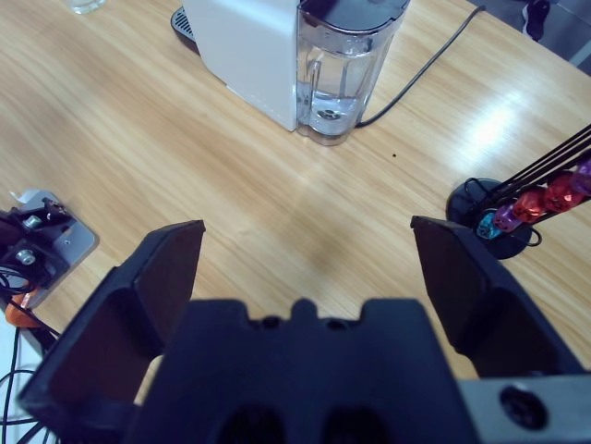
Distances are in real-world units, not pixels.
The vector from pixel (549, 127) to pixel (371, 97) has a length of 27.4 cm.
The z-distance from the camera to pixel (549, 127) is 40.5 cm.
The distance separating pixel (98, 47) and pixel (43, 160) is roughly 20.2 cm.
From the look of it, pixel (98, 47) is 41.6 cm from the camera.
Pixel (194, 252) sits 10.9 cm from the camera.
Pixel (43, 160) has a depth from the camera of 36.1 cm.
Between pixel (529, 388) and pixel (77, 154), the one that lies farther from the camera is pixel (77, 154).
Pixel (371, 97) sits 40.8 cm from the camera.
